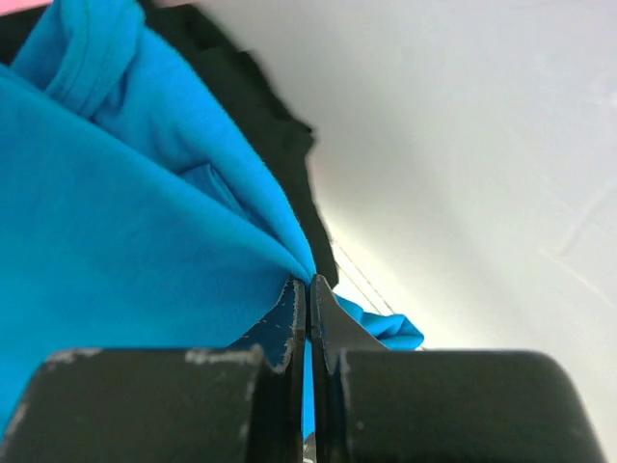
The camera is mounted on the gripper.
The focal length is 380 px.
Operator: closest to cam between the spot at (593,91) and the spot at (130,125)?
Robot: The spot at (593,91)
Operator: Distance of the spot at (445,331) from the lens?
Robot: 33.3 cm
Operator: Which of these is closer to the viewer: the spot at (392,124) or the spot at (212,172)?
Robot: The spot at (212,172)
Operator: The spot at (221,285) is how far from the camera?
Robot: 17.4 cm
